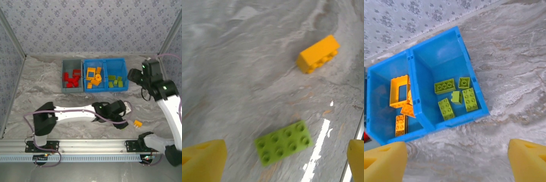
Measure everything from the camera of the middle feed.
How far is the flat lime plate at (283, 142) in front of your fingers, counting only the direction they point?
6.6 centimetres.
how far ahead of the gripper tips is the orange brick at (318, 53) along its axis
11.4 centimetres.
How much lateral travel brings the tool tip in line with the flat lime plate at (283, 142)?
Left 0.3 centimetres.
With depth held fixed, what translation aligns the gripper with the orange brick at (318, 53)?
Right 3.7 centimetres, then up 3.1 centimetres.
